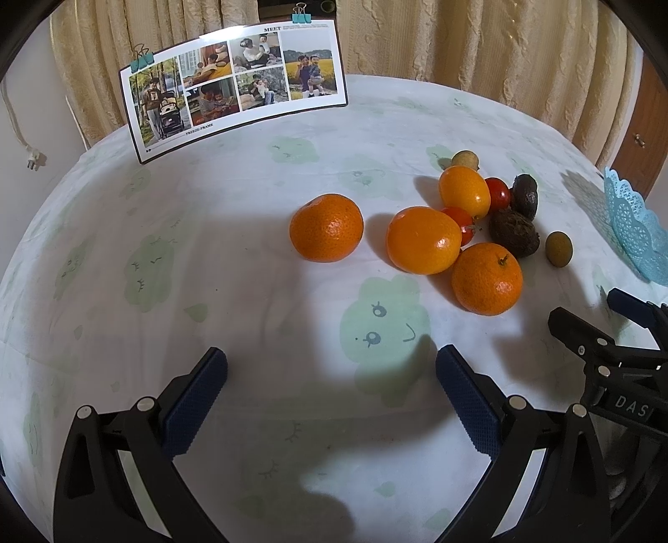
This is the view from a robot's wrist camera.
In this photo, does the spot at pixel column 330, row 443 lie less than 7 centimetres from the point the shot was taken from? No
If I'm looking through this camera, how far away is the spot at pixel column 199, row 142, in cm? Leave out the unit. 25.4
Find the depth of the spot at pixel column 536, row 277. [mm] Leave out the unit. 137
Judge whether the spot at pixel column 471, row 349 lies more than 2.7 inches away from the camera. Yes
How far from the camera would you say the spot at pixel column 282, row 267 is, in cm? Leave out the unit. 14.3
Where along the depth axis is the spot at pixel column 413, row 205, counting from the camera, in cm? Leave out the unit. 17.4
